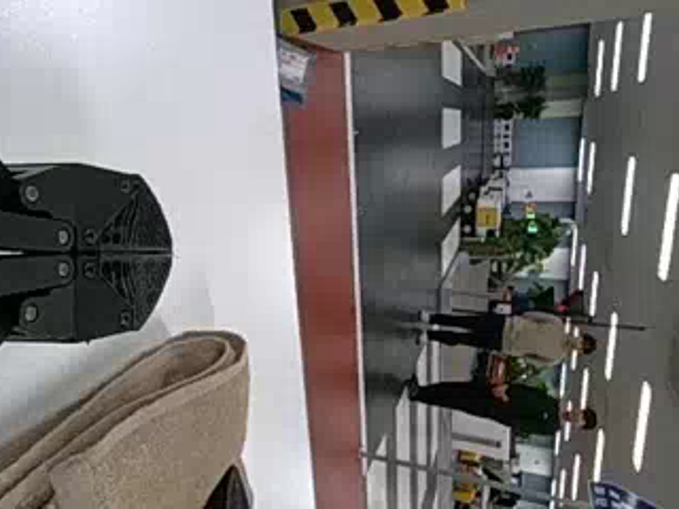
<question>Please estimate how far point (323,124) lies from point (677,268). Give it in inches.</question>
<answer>181.2 inches</answer>
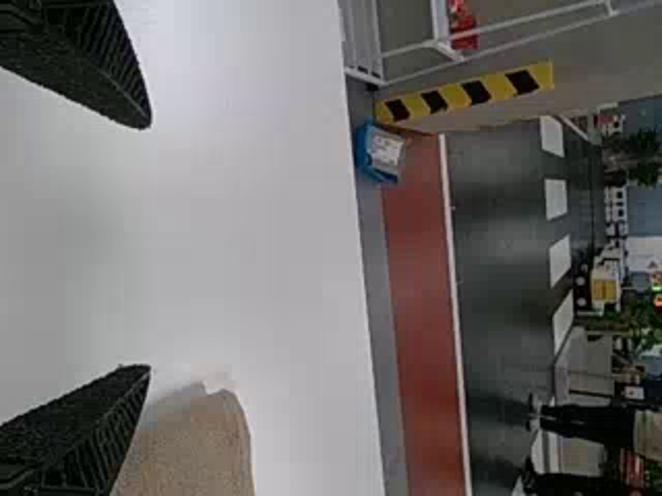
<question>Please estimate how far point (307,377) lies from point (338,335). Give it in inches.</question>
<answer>2.4 inches</answer>
